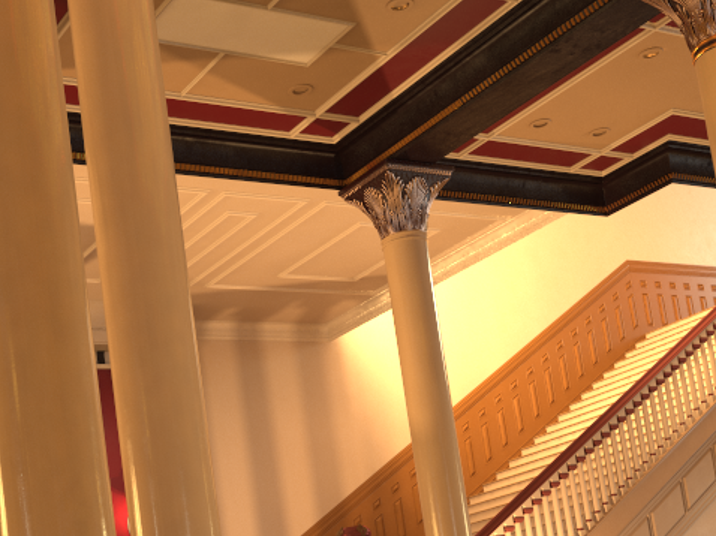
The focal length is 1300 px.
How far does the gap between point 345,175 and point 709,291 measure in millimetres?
11292

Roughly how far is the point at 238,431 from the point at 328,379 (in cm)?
149

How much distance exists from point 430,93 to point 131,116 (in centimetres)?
471

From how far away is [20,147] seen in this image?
4.05 m

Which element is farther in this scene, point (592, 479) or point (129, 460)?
point (592, 479)

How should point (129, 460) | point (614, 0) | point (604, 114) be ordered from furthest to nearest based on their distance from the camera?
point (604, 114), point (614, 0), point (129, 460)

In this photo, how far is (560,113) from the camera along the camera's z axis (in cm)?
1073

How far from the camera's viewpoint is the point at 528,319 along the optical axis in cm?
1808

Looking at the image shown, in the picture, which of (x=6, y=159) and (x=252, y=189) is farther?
(x=252, y=189)

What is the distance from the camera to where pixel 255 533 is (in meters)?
14.5

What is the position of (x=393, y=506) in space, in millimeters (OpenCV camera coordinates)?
(477, 2906, 15743)

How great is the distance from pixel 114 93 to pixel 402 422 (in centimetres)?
1133

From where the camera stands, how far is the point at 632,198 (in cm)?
1214

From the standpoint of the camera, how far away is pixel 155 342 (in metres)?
5.05

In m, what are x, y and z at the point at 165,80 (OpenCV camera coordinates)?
(-1.32, -1.24, 9.10)

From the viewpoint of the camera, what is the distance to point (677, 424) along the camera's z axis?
1413cm

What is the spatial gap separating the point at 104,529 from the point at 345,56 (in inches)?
232

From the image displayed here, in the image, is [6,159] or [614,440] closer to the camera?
[6,159]

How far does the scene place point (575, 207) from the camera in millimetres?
12158

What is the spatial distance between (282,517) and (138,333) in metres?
10.1

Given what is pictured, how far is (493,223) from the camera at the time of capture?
43.9 feet

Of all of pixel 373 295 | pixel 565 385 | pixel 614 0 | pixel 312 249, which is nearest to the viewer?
pixel 614 0

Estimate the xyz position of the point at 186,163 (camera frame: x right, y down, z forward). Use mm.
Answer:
(-1278, -747, 9874)
